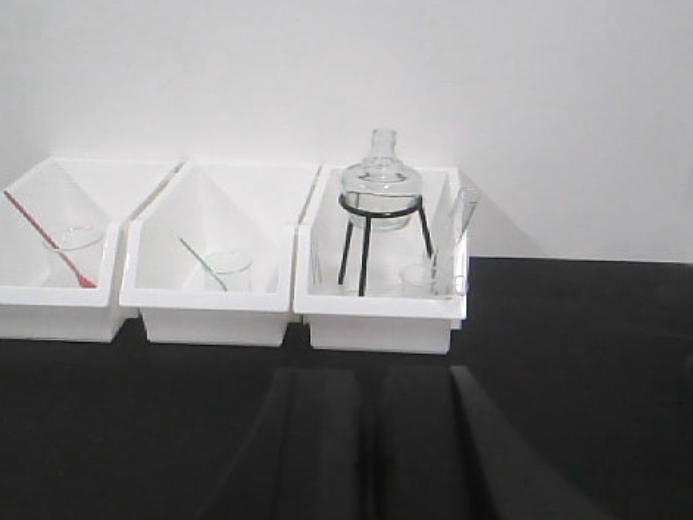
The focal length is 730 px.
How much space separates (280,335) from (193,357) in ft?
0.265

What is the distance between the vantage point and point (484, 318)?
0.729 metres

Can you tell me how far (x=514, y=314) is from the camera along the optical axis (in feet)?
2.419

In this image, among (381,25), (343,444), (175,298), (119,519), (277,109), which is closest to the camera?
(343,444)

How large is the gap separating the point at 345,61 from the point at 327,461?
2.344 feet

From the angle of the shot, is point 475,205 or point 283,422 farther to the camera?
point 475,205

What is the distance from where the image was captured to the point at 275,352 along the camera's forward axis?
2.231ft

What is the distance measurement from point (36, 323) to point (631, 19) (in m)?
0.651

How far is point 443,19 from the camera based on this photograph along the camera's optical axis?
0.735m

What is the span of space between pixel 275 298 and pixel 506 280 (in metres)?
0.286

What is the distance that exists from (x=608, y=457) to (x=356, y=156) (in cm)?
41.6

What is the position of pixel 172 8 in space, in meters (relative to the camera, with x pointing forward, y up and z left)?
(0.753, 0.262, 0.180)

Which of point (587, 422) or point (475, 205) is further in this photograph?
point (475, 205)

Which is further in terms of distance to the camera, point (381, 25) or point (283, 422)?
point (381, 25)

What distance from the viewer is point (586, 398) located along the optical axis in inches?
24.28

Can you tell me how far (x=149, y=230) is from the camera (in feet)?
2.272

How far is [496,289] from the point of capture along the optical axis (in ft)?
2.571

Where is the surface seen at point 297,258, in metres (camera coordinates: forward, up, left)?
(0.656, 0.001, 0.044)

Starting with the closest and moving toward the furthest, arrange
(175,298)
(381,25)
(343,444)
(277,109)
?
(343,444) < (175,298) < (381,25) < (277,109)

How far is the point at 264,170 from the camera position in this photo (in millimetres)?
819

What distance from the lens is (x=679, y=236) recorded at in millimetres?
820

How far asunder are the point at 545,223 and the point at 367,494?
77.9 centimetres

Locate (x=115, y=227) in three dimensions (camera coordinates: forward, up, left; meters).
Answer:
(0.672, 0.030, 0.211)
